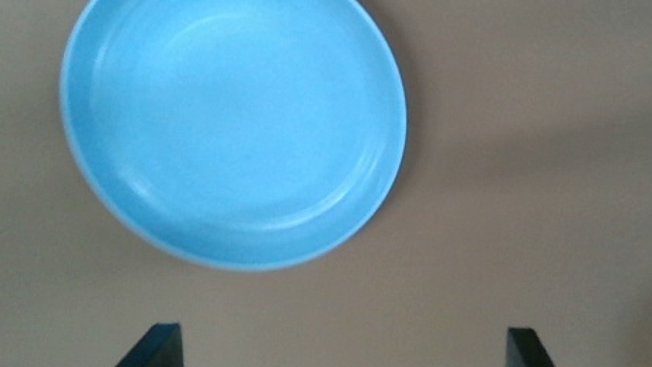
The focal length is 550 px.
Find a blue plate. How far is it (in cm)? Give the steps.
Position in the image: (235, 115)
Endpoints: (61, 105), (404, 105)
Size in pixels = 404 − 61 = 343 px
True size ≈ 19.6 cm
Depth = focal length × true size / size in pixels = 550 × 19.6 / 343 = 31.4 cm
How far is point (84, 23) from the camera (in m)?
0.298
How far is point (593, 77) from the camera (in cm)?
33.0
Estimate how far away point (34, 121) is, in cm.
34.1
